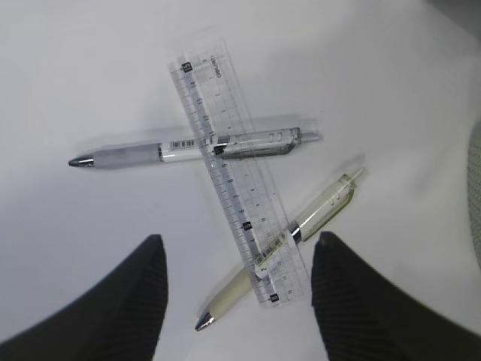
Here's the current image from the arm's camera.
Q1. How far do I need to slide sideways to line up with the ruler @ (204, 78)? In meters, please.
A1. 0.018 meters left

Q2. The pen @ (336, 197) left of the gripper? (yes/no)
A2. no

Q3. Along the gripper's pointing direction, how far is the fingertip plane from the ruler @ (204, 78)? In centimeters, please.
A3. approx. 12.3 centimeters

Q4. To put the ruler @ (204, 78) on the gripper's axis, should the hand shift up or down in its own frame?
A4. up

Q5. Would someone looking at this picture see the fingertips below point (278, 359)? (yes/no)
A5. no

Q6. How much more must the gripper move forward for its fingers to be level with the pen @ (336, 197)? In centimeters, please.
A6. approx. 9.8 centimeters

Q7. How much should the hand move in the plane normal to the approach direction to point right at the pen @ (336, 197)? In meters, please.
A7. 0.062 meters right, 0.038 meters down

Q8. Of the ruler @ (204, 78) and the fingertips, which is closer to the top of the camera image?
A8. the ruler @ (204, 78)

